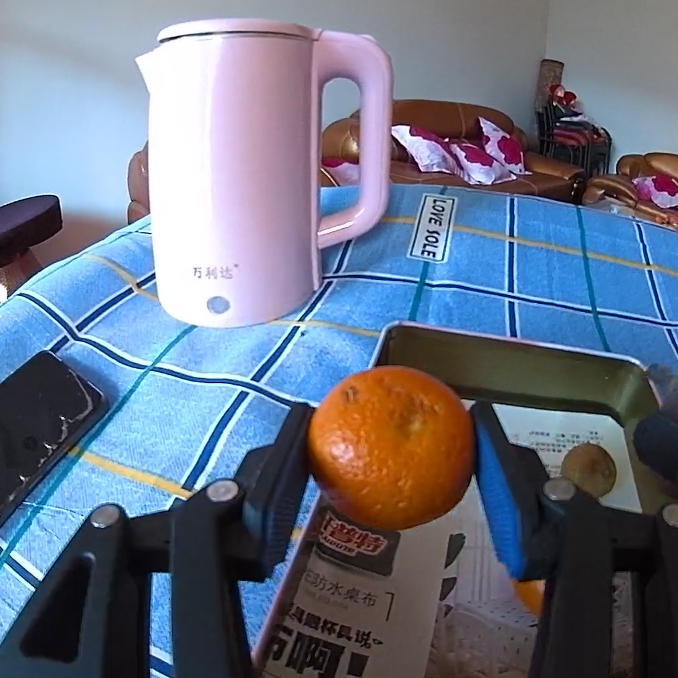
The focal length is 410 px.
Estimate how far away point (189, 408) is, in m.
0.20
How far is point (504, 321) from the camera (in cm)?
31.0
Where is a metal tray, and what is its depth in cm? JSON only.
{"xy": [511, 371], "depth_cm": 22.3}
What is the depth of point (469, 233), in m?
0.39
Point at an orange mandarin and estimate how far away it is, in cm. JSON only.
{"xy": [391, 448], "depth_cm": 9.3}
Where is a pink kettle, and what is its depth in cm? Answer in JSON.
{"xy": [243, 173], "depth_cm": 24.6}
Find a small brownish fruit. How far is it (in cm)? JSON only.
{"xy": [589, 469], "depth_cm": 16.8}
